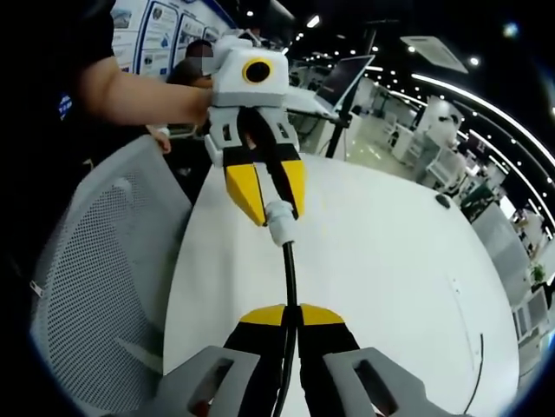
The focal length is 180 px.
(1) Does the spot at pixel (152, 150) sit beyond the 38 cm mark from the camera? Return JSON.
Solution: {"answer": false}
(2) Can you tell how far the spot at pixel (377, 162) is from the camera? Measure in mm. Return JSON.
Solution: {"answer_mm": 2774}
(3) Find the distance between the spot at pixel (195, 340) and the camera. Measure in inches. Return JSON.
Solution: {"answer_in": 6.3}
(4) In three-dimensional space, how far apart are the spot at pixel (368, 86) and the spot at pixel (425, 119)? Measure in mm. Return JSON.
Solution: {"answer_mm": 2074}
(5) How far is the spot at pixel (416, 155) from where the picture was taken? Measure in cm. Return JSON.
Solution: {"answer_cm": 273.6}
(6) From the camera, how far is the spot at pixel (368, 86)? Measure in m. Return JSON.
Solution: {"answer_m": 3.915}
